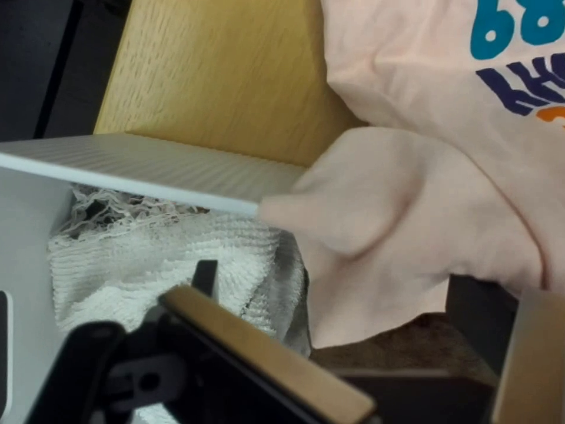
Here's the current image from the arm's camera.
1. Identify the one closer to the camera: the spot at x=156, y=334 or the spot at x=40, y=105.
spot at x=156, y=334
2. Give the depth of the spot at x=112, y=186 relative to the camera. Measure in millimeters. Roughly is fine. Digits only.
152
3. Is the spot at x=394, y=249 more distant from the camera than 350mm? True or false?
false
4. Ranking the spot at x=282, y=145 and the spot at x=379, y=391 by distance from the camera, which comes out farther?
spot at x=282, y=145
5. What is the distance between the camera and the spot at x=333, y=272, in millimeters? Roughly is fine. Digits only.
153
